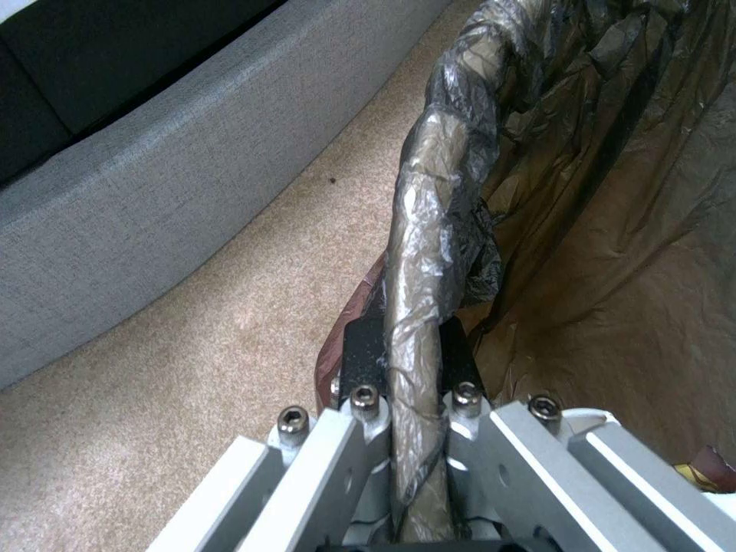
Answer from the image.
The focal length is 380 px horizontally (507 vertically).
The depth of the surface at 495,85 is 14.0 centimetres.
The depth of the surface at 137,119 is 37.5 centimetres.
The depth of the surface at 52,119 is 34.0 centimetres.
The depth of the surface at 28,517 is 40.3 centimetres.
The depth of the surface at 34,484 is 41.5 centimetres.
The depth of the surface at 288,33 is 42.9 centimetres.
